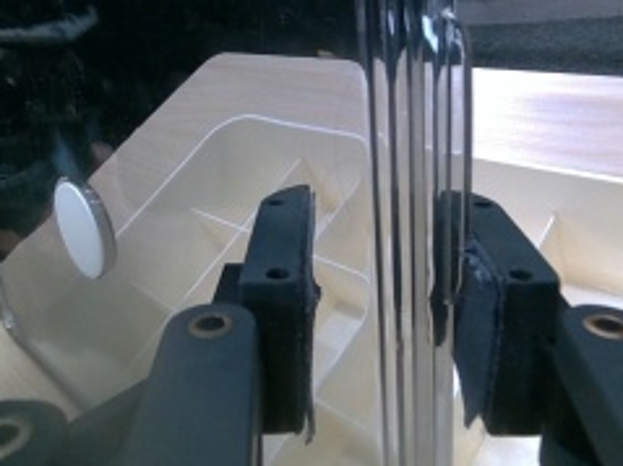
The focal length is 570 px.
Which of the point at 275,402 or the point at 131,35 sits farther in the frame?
the point at 131,35

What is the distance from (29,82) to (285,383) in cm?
22.3

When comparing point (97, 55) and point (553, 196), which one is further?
point (553, 196)

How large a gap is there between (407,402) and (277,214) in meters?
0.038

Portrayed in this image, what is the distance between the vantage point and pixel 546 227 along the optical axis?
0.256m

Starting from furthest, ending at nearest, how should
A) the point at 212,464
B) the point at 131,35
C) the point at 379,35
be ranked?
the point at 131,35 → the point at 379,35 → the point at 212,464

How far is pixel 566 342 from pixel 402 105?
37 millimetres

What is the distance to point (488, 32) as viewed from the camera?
1.567 metres

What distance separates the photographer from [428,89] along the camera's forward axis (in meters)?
0.078

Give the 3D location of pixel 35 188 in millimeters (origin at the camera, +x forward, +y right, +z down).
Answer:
(275, -133, -22)

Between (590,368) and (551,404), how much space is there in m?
0.014

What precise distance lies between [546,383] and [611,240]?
196mm

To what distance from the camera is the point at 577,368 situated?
66 mm

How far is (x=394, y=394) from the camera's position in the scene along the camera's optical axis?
9.4 cm

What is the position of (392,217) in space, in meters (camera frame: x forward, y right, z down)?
(0.084, 0.012, -0.002)

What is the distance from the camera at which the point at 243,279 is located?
0.077m

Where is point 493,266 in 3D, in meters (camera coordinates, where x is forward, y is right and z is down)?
(0.080, 0.026, 0.005)

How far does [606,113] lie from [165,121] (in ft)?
0.921

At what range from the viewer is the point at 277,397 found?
7.9 cm

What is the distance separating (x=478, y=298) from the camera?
0.271 feet

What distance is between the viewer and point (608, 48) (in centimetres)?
131.1

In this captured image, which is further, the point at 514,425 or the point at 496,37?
the point at 496,37

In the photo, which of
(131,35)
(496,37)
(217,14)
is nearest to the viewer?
(217,14)
